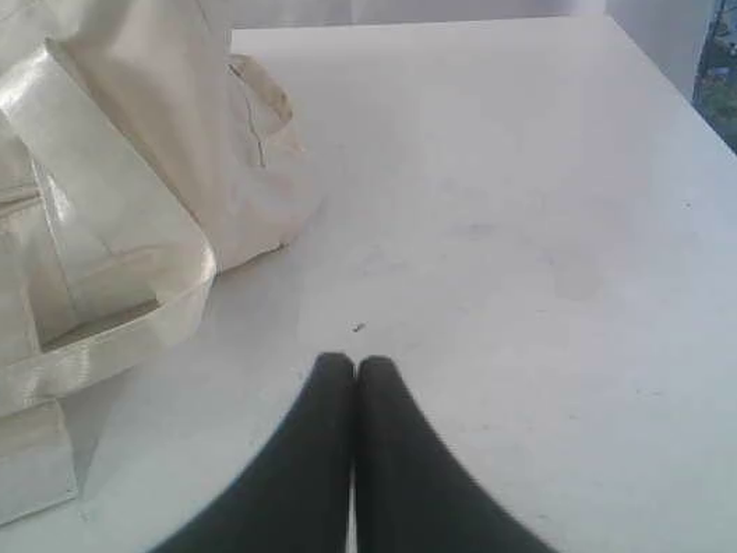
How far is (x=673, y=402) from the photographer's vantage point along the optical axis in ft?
1.025

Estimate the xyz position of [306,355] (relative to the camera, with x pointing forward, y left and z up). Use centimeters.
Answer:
(34.1, 3.1, -3.9)

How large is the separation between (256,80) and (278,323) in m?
0.178

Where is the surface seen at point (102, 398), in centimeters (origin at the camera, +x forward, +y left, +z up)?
(32.4, 12.3, -5.6)

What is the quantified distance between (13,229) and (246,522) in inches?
11.03

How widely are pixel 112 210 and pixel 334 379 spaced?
235mm

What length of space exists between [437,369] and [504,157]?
20.3 centimetres

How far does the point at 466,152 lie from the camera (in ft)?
1.583

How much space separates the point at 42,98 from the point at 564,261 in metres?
0.279

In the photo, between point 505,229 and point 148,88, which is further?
point 505,229

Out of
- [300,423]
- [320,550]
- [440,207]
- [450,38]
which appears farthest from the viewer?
[450,38]

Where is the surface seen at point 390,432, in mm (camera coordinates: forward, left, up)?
(91, -3, -20)

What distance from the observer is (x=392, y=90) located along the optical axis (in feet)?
1.855

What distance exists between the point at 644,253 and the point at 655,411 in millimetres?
113

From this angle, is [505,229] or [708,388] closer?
[708,388]

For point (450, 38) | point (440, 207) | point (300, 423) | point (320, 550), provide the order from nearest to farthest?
point (320, 550)
point (300, 423)
point (440, 207)
point (450, 38)

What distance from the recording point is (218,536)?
67 millimetres

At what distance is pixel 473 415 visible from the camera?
0.311 metres

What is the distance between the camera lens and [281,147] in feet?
1.371

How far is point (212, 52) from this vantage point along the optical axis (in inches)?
12.67

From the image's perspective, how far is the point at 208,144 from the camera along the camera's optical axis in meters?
0.317

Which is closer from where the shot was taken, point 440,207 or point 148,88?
point 148,88

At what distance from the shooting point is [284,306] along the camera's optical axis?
0.368 m
